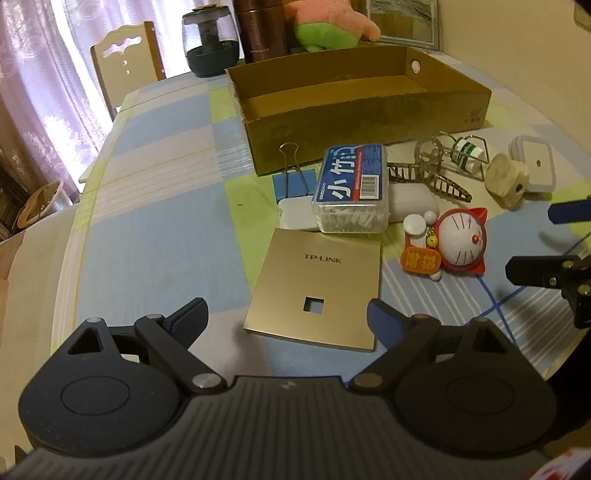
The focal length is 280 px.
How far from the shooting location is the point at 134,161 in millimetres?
341

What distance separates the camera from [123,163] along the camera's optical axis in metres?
0.35

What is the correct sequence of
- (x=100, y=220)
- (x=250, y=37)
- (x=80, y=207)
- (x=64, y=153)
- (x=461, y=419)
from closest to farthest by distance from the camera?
(x=461, y=419)
(x=100, y=220)
(x=80, y=207)
(x=250, y=37)
(x=64, y=153)

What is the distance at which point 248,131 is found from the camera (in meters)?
0.24

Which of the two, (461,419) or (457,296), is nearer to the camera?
(461,419)

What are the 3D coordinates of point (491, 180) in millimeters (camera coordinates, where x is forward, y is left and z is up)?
(230, -215, 57)

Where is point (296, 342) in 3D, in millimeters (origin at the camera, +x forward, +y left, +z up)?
(175, -5, -72)

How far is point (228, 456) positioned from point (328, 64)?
49.7 centimetres

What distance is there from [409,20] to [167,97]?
0.65 meters

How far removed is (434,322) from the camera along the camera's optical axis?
8.9 centimetres

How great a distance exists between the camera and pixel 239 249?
0.23 metres

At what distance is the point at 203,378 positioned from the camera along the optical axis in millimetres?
60

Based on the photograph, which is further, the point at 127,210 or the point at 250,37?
the point at 250,37

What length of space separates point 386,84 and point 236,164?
1.045 ft

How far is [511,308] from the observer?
0.16 m

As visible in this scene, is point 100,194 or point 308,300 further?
point 100,194

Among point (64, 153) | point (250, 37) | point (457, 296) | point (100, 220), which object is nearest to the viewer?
point (457, 296)

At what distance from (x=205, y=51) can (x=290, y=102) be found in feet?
0.95

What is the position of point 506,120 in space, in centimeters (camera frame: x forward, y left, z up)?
(33.3, -37.7, 19.8)

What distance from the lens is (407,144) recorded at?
0.30 metres

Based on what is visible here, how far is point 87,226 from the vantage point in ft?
0.89

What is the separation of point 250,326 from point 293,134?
0.18m

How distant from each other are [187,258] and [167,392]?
0.19 metres
